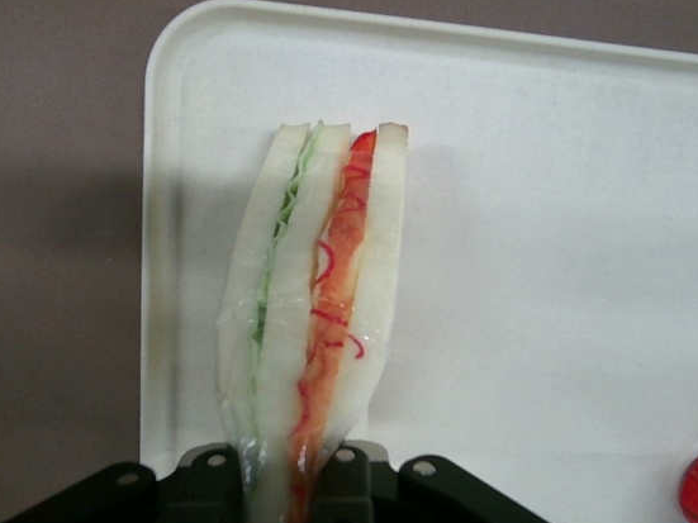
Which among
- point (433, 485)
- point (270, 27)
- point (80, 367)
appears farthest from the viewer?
point (80, 367)

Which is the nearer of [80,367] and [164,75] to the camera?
[164,75]

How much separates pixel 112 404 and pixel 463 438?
6.37 inches

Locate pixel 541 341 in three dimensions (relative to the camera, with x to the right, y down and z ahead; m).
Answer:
(0.088, 0.037, 0.223)

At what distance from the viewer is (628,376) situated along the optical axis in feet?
0.75

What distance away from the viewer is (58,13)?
7.63 inches

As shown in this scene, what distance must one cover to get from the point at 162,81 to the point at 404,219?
113 millimetres

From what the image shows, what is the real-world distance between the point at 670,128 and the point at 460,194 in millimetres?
96

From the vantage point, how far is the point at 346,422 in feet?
0.41

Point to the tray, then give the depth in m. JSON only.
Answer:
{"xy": [561, 236], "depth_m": 0.214}

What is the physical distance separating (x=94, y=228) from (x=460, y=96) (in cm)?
16.4

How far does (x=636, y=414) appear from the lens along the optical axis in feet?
0.76

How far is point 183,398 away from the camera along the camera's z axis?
0.731 feet

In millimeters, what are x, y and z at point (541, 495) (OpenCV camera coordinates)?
(94, 114, 238)

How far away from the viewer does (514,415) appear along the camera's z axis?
0.752 feet

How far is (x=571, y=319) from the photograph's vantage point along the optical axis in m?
0.22

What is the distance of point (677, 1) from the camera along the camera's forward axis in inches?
7.84

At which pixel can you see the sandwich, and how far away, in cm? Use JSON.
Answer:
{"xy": [314, 312], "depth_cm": 13.3}
